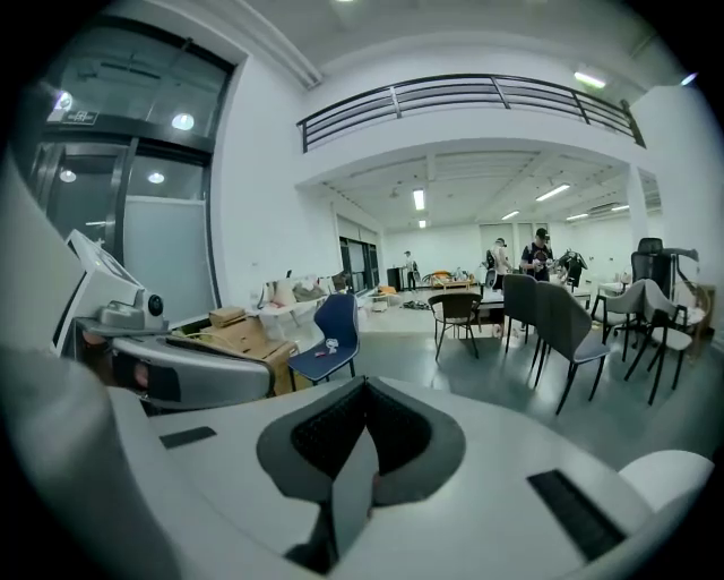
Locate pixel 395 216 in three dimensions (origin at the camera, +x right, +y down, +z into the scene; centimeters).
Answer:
(99.6, -244.0, 532.5)

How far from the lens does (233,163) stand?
1.377m

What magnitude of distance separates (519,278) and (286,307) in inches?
79.02

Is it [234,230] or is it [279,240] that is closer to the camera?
[234,230]

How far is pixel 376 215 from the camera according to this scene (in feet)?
17.399

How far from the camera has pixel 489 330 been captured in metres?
2.051

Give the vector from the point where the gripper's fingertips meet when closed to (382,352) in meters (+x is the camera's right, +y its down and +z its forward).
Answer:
(0.223, 0.698, 1.896)

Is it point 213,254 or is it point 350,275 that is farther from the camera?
point 350,275

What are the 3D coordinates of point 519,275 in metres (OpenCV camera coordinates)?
(1.251, -0.123, 1.103)

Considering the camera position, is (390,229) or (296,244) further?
(390,229)

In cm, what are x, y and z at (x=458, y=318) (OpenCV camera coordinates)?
(94.1, 28.0, 158.5)

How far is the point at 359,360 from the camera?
1.894 metres

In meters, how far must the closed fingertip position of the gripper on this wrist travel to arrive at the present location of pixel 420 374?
1.645

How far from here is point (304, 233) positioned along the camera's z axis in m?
2.615

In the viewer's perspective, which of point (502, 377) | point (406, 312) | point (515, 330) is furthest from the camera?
point (406, 312)

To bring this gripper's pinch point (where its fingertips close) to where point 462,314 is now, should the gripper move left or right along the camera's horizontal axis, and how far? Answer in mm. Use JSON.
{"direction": "right", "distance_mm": 931}

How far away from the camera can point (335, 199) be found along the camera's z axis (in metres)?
3.463

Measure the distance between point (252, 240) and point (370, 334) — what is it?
2141 millimetres

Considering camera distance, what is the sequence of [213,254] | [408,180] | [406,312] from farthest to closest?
[406,312], [408,180], [213,254]

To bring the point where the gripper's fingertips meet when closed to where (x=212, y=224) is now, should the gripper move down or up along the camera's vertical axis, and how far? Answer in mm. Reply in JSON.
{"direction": "up", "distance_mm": 771}

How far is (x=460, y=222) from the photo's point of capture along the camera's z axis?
5177mm

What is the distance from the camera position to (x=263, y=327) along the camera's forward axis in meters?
1.476

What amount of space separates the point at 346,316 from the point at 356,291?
398.7 cm

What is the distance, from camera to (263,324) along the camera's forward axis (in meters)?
1.492

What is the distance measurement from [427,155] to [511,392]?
2964 mm

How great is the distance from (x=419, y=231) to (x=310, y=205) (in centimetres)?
412.5

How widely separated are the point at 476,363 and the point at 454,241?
5.032 metres
